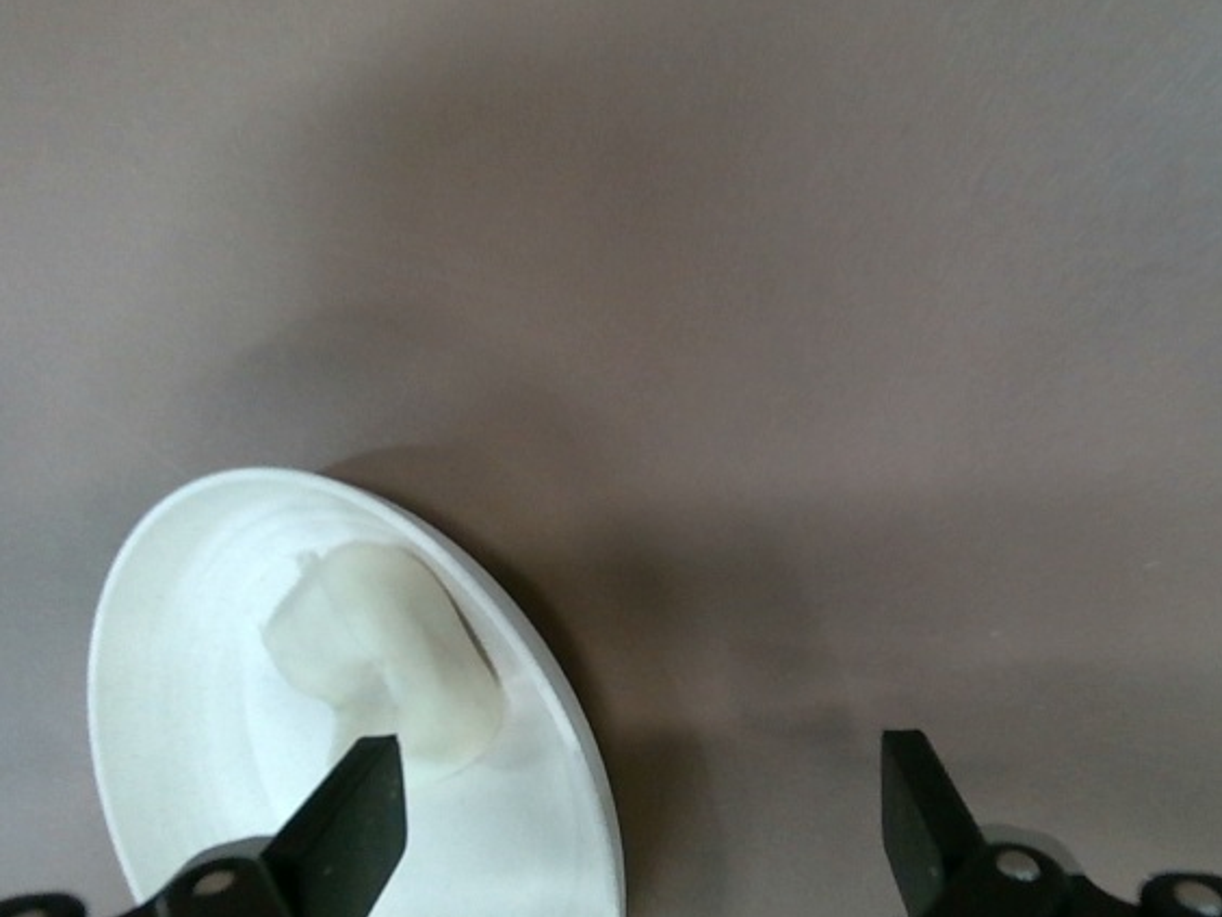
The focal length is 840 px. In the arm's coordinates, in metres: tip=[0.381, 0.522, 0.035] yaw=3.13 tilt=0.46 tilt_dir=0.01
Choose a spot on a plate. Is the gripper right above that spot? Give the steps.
Plate: at (196, 792)
Going straight down, the gripper lands at: (725, 677)
Gap right in the picture: about -0.159 m
Gap up in the picture: about -0.051 m
Picture right, in the arm's axes = (cos(yaw), sin(yaw)) = (cos(3.13), sin(3.13)) = (-1.000, 0.012)
Picture up, in the arm's axes = (-sin(yaw), cos(yaw)) = (-0.012, -1.000)
Move = gap right * picture right + gap up * picture up = -0.159 * (-1.000, 0.012) + (-0.051) * (-0.012, -1.000) = (0.160, 0.049) m
New position = tip + move = (0.381, 0.522) + (0.160, 0.049) = (0.541, 0.571) m
Distance to move = sqrt(0.160^2 + 0.049^2) = 0.167 m
Lined up (within 0.02 m)? 0.167 >= 0.02, so no
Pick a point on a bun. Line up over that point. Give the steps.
Bun: at (393, 673)
Going straight down, the gripper lands at: (725, 677)
Gap right in the picture: about -0.076 m
Gap up in the picture: about 0.000 m
Picture right, in the arm's axes = (cos(yaw), sin(yaw)) = (cos(3.13), sin(3.13)) = (-1.000, 0.012)
Picture up, in the arm's axes = (-sin(yaw), cos(yaw)) = (-0.012, -1.000)
Move = gap right * picture right + gap up * picture up = -0.076 * (-1.000, 0.012) + 0.000 * (-0.012, -1.000) = (0.076, -0.001) m
New position = tip + move = (0.381, 0.522) + (0.076, -0.001) = (0.457, 0.521) m
Distance to move = sqrt(0.076^2 + (-0.001)^2) = 0.076 m
Lined up before the move (within 0.02 m)? 0.076 >= 0.02, so no
